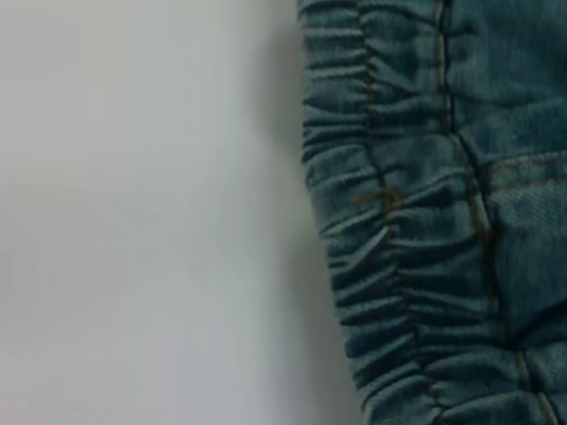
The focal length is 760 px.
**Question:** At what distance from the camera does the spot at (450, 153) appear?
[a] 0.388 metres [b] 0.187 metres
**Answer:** [b] 0.187 metres

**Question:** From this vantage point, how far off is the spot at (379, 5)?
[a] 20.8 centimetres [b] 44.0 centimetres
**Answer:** [a] 20.8 centimetres

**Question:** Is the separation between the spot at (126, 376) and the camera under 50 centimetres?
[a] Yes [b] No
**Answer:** [a] Yes

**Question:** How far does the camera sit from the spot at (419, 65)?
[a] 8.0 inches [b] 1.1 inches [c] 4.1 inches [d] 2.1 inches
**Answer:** [a] 8.0 inches

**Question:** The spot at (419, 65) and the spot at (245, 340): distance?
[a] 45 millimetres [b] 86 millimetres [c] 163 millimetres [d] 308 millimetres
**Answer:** [b] 86 millimetres

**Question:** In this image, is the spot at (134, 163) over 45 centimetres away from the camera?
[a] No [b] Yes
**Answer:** [a] No

